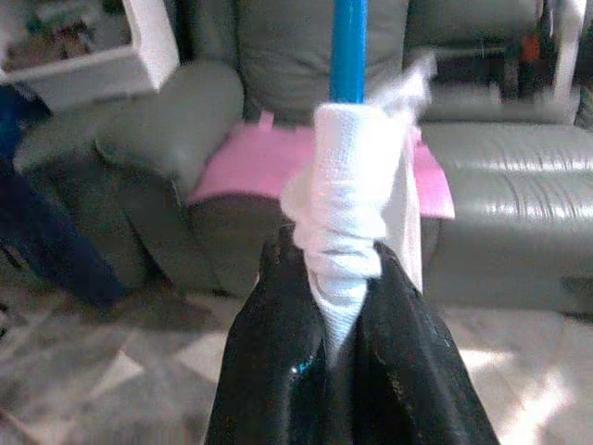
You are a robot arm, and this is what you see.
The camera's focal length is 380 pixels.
[request] Which one is more in the foreground, the point at (336, 335) or the point at (561, 378)?
[reply] The point at (336, 335)
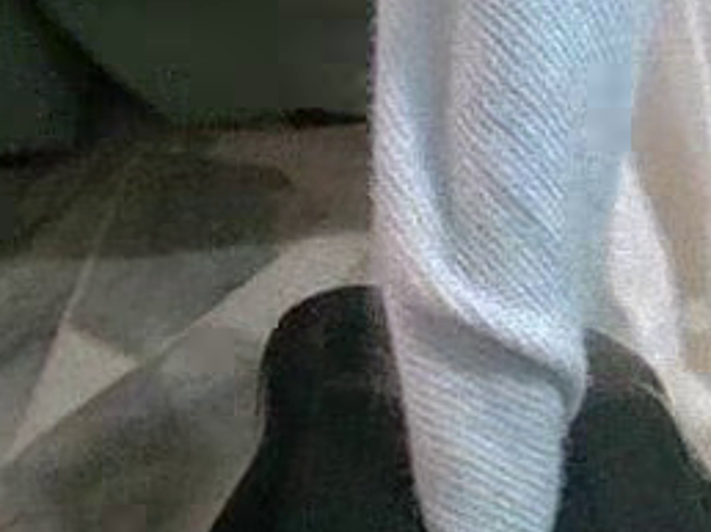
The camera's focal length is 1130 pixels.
[request] Which one is more in the foreground, the point at (161, 340) or the point at (682, 483)?
[reply] The point at (682, 483)
